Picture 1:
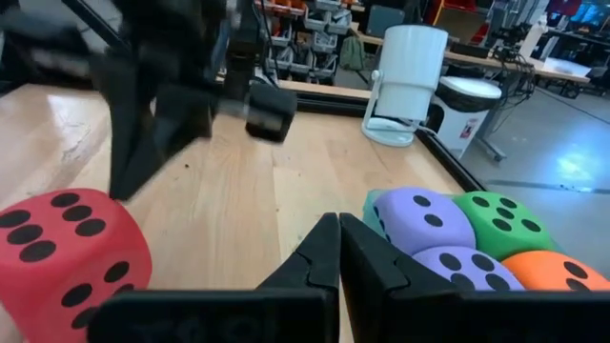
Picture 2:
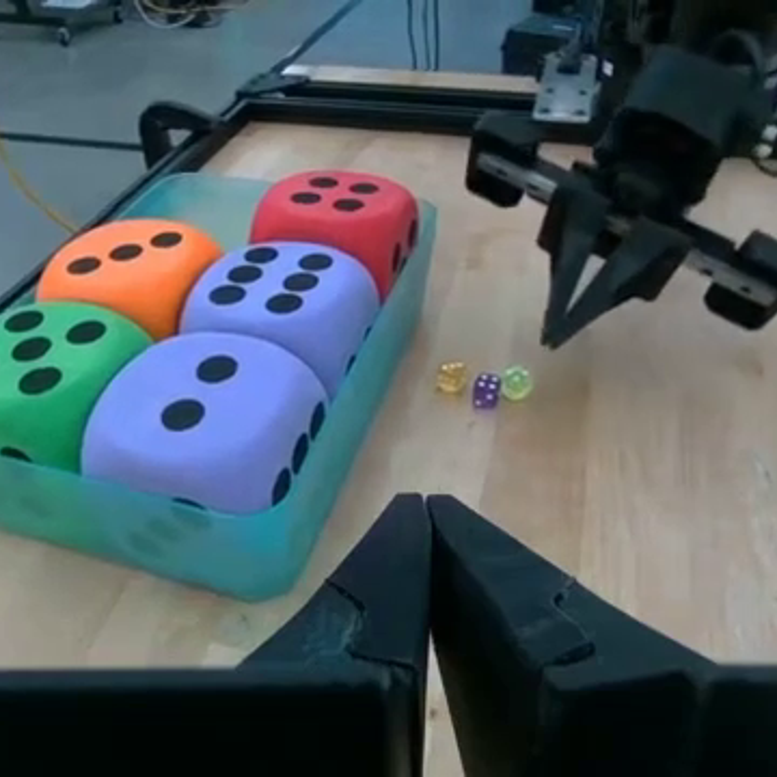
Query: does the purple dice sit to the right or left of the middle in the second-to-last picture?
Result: Right
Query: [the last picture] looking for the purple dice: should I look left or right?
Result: Left
